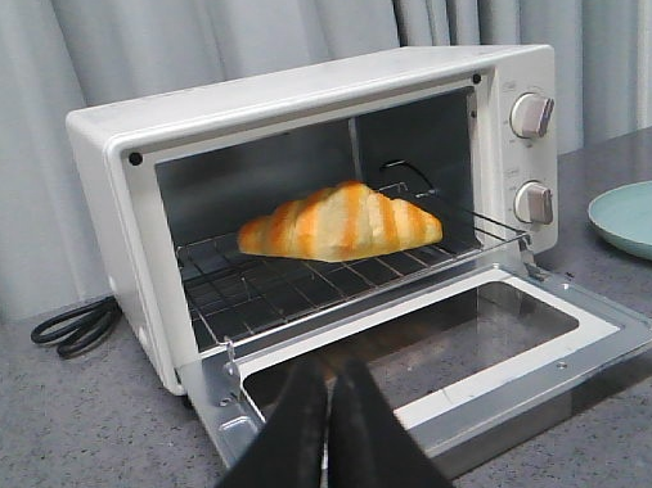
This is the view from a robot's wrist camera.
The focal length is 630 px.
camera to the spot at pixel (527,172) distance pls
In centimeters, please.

Around 51.7cm

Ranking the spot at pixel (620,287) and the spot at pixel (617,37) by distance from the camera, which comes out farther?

The spot at pixel (617,37)

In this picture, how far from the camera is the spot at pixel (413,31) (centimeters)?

Around 77.2cm

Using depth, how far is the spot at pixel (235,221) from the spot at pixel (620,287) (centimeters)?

Around 35.0cm

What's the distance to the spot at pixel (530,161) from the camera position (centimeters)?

Around 51.5cm

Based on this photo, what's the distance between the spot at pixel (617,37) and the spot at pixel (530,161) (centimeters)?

Around 53.0cm

